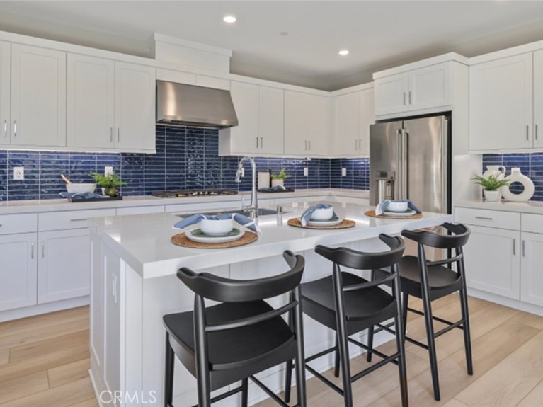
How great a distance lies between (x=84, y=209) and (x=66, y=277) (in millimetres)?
588

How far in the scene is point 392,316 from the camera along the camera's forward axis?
68.3 inches

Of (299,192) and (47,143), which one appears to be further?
(299,192)

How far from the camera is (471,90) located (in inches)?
144

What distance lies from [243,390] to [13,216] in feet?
7.86

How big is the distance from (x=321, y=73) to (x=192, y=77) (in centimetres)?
206

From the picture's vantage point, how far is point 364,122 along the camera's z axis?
4723 mm

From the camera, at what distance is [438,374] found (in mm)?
2135

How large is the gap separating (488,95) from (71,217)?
12.9ft

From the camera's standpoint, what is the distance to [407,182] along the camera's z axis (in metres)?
3.85

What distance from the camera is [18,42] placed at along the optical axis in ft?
10.4

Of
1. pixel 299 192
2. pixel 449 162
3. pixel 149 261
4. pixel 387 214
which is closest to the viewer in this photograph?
pixel 149 261

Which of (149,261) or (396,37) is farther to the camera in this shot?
(396,37)

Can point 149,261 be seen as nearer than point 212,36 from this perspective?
Yes

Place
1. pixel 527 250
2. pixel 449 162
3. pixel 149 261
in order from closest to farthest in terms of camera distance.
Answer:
pixel 149 261, pixel 527 250, pixel 449 162

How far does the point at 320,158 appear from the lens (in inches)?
222

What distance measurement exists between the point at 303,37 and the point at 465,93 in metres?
1.72

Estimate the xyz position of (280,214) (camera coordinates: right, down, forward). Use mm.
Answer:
(57, 69, 2281)

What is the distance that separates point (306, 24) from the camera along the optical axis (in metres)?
3.57

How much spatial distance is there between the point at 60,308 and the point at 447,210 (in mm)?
3587

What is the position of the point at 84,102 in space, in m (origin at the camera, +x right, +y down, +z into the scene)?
(-1.69, -0.92, 3.48)

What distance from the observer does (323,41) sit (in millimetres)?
4022

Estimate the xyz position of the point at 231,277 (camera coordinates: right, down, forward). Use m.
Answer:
(-0.18, 0.35, 1.77)
